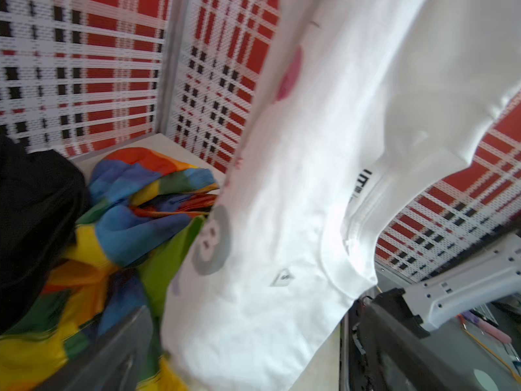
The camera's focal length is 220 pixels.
Query: Determine the left-right offset of the rainbow patchwork cloth at pixel column 139, row 228 from the fingertips.
[1] left: 16.5 centimeters
[2] right: 16.5 centimeters
Result: [1]
Query: What is the distance that the fingertips are from the black garment at pixel column 13, row 197?
[1] 62.9 centimeters
[2] 40.0 centimeters
[3] 98.9 centimeters
[4] 155.4 centimeters
Result: [2]
Query: What's the approach distance from the fingertips to the rainbow patchwork cloth at pixel column 139, row 228?
[1] 2.7 centimeters
[2] 10.5 centimeters
[3] 20.5 centimeters
[4] 5.3 centimeters
Result: [3]
